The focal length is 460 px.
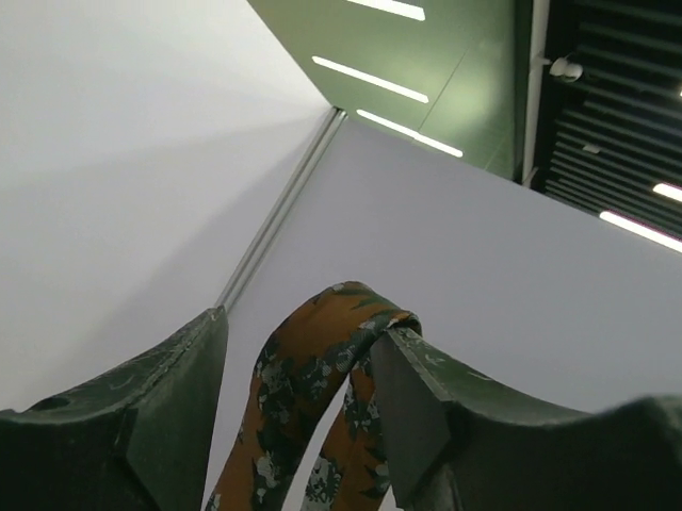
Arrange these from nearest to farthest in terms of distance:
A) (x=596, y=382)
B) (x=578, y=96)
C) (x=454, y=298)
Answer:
(x=596, y=382)
(x=454, y=298)
(x=578, y=96)

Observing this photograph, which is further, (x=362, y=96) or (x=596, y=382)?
(x=362, y=96)

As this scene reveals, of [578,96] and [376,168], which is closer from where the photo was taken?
[376,168]

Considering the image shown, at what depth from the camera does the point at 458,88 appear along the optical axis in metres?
2.244

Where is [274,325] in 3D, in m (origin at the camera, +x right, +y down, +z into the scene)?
(-0.140, 0.145, 0.941)

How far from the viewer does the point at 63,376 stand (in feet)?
2.342

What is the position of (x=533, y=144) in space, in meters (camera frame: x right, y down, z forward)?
(1.194, -0.696, 2.974)

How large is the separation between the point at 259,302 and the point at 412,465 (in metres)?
0.901

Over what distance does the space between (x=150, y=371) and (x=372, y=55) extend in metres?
2.320

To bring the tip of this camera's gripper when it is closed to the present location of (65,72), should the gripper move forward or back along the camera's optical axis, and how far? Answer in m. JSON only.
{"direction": "forward", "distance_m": 0.366}

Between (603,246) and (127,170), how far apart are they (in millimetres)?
755

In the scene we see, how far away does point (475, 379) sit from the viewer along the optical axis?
90 mm

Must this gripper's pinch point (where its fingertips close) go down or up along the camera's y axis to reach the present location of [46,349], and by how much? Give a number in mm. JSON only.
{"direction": "down", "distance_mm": 125}

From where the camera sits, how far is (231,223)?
35.31 inches

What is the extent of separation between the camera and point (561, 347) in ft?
2.509

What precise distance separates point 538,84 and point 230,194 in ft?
7.044

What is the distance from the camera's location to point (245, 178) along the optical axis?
867 mm

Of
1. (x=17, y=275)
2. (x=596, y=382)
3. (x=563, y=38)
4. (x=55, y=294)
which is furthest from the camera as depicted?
(x=563, y=38)

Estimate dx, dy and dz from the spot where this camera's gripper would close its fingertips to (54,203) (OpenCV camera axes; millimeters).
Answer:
(-363, -89, 424)

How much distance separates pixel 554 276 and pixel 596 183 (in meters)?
2.974

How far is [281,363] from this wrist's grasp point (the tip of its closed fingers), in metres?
0.016

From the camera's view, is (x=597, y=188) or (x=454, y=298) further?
(x=597, y=188)

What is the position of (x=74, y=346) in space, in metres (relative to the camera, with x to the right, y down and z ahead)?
(-0.434, 0.148, 0.705)

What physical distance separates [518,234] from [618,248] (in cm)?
14.9

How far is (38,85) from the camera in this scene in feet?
1.623

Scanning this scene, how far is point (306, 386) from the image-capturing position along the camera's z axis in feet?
0.471

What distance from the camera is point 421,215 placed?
0.889 meters
